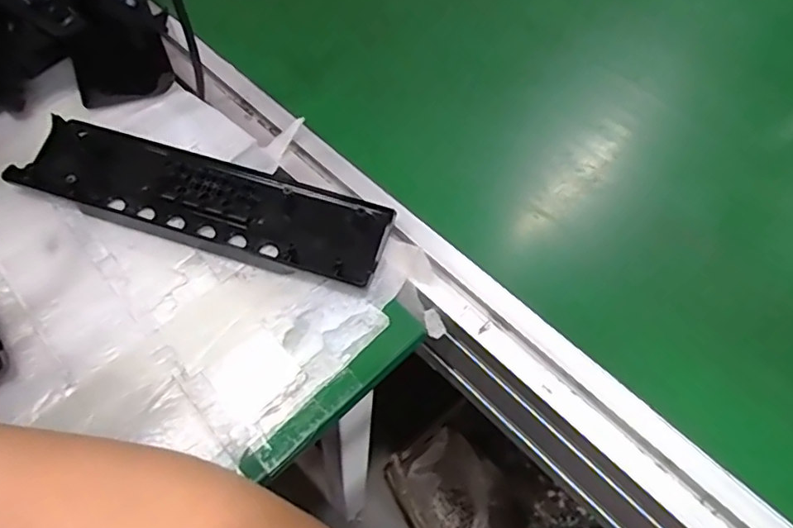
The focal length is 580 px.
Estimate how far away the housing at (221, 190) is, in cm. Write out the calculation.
Endpoints: (9, 165), (375, 269)
Actual size ≈ 25.2 cm
Apparent size = √((375 − 9)² + (269 − 165)²) = 380 px
Depth = focal length × actual size / apparent size = 580 × 25.2 / 380 = 38.5 cm
